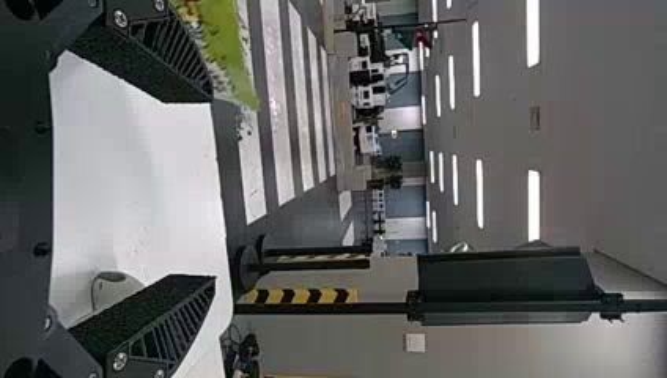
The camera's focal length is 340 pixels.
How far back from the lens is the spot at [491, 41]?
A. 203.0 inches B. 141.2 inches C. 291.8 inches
A
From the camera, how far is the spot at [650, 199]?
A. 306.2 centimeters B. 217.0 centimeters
B
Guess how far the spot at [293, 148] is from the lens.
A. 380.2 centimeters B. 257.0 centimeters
A
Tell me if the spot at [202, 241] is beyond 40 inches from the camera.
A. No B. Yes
A
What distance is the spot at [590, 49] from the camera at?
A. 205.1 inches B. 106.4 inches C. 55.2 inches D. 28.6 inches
B
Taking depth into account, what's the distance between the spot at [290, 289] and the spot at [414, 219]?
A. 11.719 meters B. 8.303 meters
A
